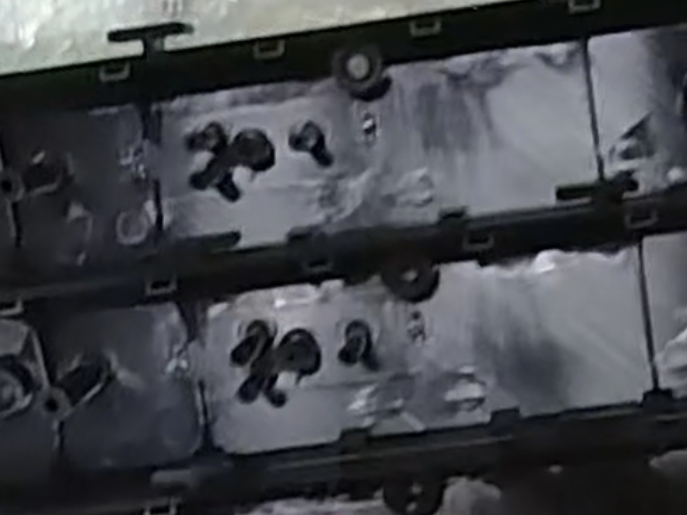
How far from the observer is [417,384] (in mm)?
267

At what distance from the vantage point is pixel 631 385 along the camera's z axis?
255mm

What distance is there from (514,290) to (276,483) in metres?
0.07

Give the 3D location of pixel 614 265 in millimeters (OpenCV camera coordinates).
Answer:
(66, 2, 259)

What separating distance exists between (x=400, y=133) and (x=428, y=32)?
1.16 inches

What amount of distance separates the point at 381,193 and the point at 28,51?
0.10 m

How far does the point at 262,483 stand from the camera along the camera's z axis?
9.87 inches

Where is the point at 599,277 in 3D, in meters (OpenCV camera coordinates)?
(0.062, 0.005, 0.260)

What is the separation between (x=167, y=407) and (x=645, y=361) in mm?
118

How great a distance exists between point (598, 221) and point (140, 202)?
0.379ft

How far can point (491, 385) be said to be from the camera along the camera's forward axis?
0.865 ft

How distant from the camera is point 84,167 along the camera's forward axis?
28.4cm

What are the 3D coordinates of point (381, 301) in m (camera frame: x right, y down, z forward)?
(0.010, 0.011, 0.271)

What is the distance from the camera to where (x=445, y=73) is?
0.27 m

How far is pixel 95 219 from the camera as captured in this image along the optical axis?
0.28 m

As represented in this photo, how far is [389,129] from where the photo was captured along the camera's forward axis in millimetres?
272

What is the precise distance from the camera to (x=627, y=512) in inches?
10.18

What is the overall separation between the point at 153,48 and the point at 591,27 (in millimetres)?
102
